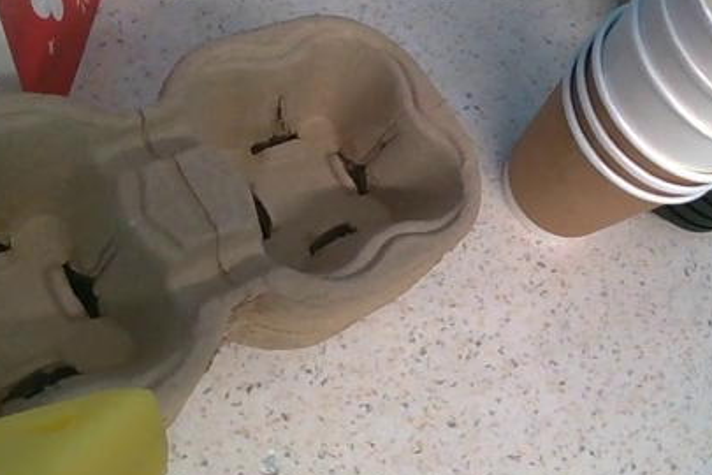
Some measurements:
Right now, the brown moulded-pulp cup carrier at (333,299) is 5 in from the gripper tips.
